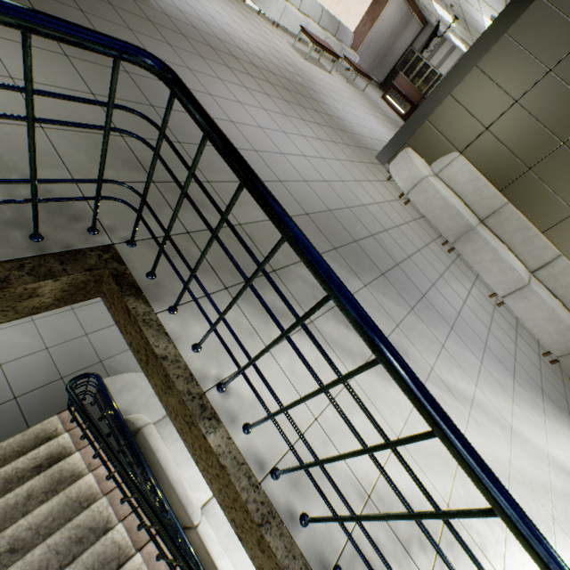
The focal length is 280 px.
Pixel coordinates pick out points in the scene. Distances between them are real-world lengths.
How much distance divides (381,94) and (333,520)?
1821cm

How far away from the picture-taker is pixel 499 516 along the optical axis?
75 centimetres

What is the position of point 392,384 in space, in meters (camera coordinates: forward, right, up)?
(2.29, 0.86, -0.80)

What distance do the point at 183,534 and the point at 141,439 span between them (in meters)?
1.09

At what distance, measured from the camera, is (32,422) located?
360 centimetres

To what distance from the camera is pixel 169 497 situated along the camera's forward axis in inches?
129

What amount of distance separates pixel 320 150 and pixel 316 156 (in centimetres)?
34

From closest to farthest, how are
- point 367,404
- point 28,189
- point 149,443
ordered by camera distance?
1. point 28,189
2. point 367,404
3. point 149,443

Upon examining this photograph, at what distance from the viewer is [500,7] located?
20.6ft

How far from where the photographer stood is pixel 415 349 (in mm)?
2762

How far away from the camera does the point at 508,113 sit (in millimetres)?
4820

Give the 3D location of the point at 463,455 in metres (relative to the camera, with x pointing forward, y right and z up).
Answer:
(0.77, 0.48, -0.46)

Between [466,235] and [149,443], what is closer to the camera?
[149,443]

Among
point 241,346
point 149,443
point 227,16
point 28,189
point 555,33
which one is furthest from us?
point 227,16

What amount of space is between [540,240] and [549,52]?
286cm

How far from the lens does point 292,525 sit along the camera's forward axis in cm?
133

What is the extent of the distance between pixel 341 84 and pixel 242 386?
36.6 ft

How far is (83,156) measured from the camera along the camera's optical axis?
6.25 feet

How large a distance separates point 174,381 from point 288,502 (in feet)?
2.64

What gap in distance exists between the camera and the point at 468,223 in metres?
4.86

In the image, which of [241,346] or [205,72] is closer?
[241,346]

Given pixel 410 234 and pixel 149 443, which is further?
pixel 410 234

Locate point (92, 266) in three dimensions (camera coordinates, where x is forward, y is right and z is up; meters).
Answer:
(1.51, -1.02, 0.10)
